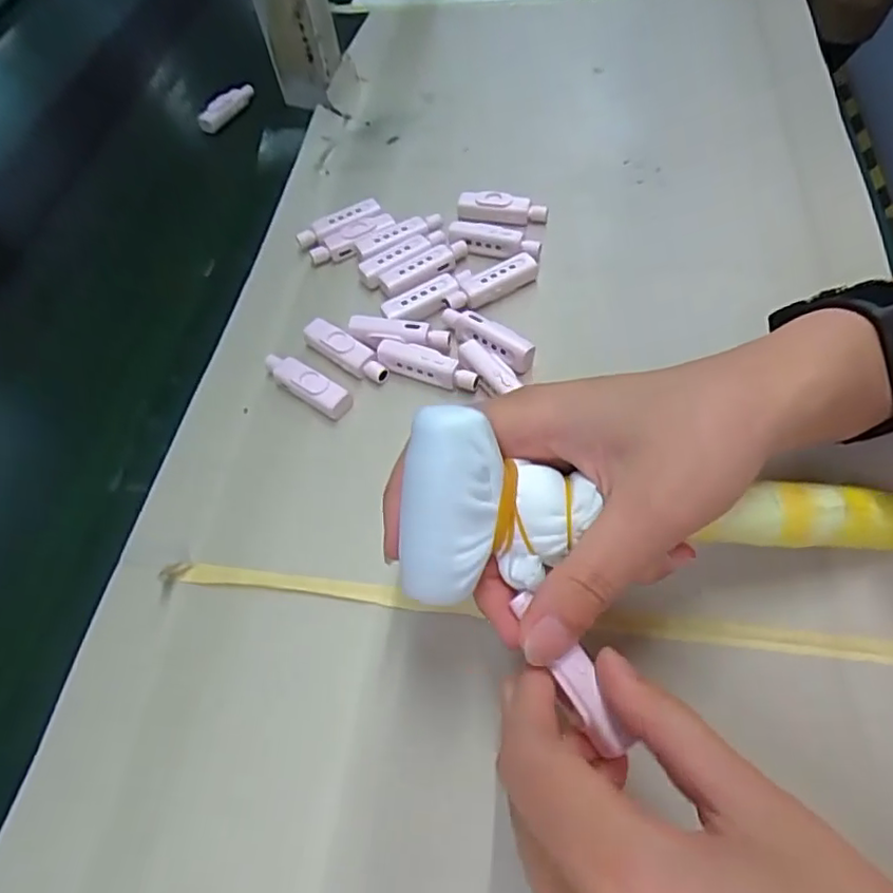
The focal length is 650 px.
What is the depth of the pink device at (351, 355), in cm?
36.0
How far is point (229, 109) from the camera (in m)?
0.527
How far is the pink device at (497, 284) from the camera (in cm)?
37.0
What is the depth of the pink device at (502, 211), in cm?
40.8
